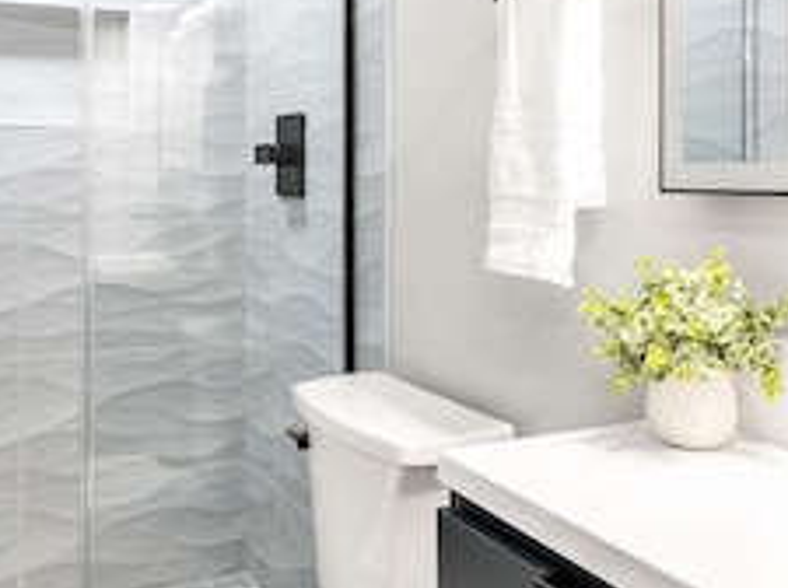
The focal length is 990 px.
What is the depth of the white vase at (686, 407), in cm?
127.1
